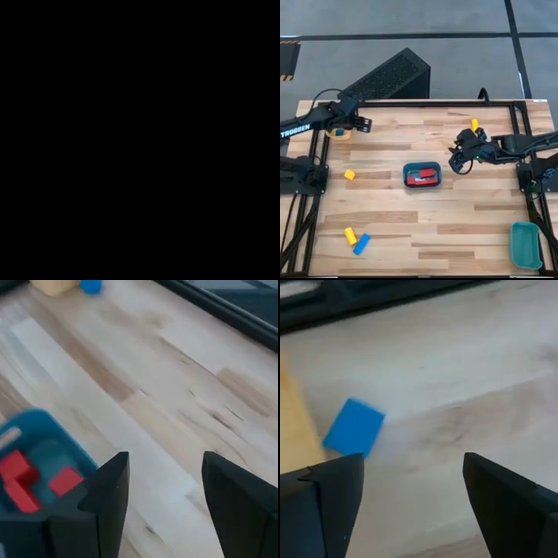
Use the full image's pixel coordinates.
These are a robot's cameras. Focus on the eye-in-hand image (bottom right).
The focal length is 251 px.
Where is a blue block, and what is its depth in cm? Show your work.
Location: (354, 429)
Edge pixels: (335, 419), (375, 441)
Apparent size = √((375 - 335)² + (441 - 419)²) = 46 px
True size ≈ 3.4 cm
Distance = focal length · true size / apparent size = 251 · 3.4 / 46 = 18.6 cm
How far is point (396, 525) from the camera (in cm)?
18.8
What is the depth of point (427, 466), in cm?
19.5
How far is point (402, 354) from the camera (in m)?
0.21
